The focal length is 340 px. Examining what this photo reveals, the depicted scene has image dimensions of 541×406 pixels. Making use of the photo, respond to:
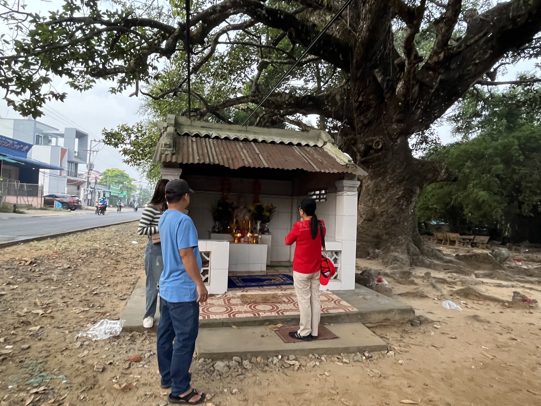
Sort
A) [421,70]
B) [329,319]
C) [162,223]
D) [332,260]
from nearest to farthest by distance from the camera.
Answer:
[162,223], [329,319], [332,260], [421,70]

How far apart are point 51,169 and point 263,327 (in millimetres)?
39372

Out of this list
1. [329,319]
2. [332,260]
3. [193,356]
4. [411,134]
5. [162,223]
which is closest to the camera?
[162,223]

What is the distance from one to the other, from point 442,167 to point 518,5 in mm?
4557

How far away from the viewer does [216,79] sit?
1294 cm

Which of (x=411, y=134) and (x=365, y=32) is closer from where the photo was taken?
(x=365, y=32)

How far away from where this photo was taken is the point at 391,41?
31.8 ft

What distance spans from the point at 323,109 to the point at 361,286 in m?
6.86

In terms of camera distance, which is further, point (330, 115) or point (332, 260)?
point (330, 115)

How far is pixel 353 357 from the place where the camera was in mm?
4113

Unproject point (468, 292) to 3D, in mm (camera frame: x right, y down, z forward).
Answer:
(4421, 1998, 7578)

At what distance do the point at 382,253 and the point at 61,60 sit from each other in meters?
9.92

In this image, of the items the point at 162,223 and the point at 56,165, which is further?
the point at 56,165

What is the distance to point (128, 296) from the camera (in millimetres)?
6539

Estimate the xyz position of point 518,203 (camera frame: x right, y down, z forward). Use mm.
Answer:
(13481, 51, 18453)

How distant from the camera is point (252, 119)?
16781 mm

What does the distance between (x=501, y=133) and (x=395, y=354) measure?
18497mm

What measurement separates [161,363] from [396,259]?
8696mm

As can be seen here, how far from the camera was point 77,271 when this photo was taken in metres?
8.38

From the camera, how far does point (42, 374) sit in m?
3.47

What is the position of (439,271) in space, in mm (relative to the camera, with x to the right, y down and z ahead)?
(5242, 2123, 10570)

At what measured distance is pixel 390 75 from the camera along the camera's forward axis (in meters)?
10.1

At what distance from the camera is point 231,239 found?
26.2 feet
